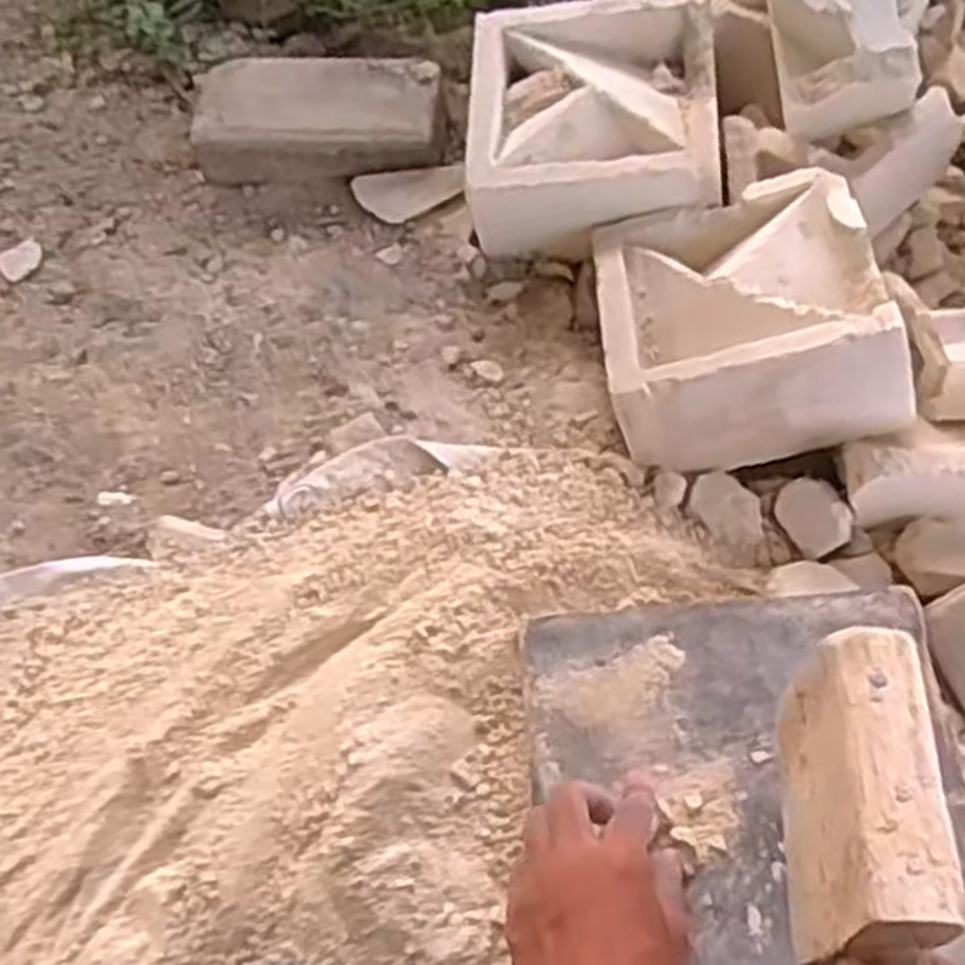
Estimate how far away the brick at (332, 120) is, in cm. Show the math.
Opposite edges: (190, 123), (445, 112)
Real size ≈ 22.5 cm
Size in pixels = sqrt((445 - 190)^2 + (123 - 112)^2) = 255 px
Focal length ≈ 1120 px
Distance = focal length * real size / size in pixels = 1120 * 22.5 / 255 = 98.8 cm
